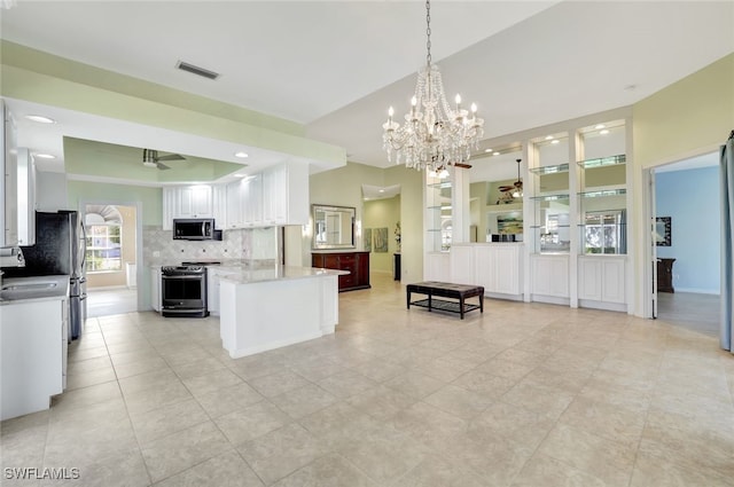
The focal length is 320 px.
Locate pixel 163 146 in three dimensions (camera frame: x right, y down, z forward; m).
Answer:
(-2.34, -1.12, 3.73)

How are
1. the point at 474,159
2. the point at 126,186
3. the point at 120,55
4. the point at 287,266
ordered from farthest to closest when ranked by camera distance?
the point at 474,159, the point at 126,186, the point at 287,266, the point at 120,55

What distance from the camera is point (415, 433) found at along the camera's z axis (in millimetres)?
2115

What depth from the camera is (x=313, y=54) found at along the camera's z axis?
296 cm

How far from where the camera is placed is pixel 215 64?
3102 mm

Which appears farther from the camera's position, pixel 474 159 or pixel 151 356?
pixel 474 159

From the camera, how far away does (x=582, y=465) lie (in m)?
1.81

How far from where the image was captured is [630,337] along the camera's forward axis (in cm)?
412

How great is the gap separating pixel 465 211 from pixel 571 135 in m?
2.50

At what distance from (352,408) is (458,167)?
20.0 ft

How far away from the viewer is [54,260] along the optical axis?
4.29 m

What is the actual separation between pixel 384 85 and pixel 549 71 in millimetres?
2202

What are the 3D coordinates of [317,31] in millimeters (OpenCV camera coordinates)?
(-408, -1734, 2650)

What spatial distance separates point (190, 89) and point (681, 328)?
7.02 metres

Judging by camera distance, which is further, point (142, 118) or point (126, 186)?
point (126, 186)

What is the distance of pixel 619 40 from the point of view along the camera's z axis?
3443 mm

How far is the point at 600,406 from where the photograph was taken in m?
2.45

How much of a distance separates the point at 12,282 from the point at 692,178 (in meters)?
12.3

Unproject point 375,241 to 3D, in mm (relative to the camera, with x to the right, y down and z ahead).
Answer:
(337, -90, 12719)

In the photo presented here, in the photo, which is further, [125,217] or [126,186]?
[125,217]

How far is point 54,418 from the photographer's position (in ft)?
7.79

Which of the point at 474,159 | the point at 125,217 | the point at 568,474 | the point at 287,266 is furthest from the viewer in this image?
the point at 125,217

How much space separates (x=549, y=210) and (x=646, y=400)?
4.66 metres
